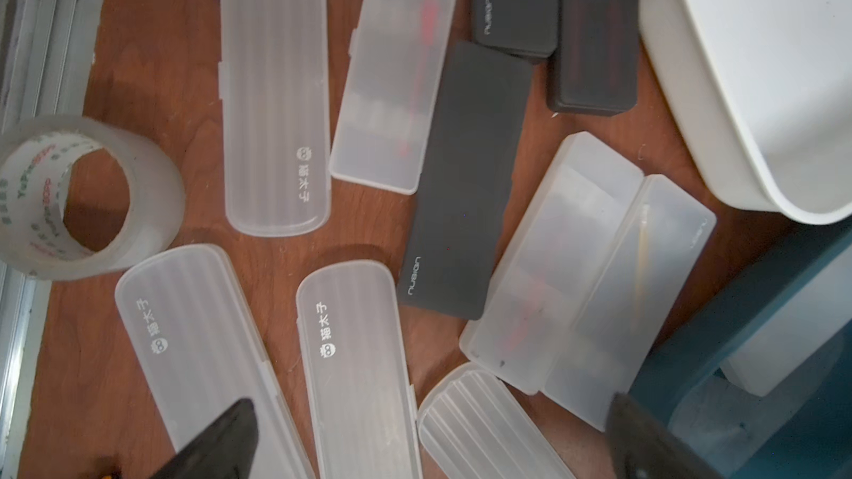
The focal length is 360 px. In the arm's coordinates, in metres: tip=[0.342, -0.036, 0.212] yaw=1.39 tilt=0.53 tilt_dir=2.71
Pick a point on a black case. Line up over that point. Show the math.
Black case: pixel (487, 80)
Going straight down, the gripper lands at: (402, 282)
Error right in the image ≈ 0.067 m
Error up in the image ≈ 0.147 m
Image right, in the arm's axes = (cos(yaw), sin(yaw)) = (cos(1.39), sin(1.39)) = (0.180, 0.984)
Image up, in the arm's axes = (-sin(yaw), cos(yaw)) = (-0.984, 0.180)
Move = error right × image right + error up × image up = 0.067 × (0.180, 0.984) + 0.147 × (-0.984, 0.180) = (-0.133, 0.092) m
New position = tip + move = (0.342, -0.036) + (-0.133, 0.092) = (0.209, 0.056) m
Distance to move = √((-0.133)² + 0.092²) = 0.162 m
Lined up to begin with (within 0.02 m)? 0.162 ≥ 0.02, so no
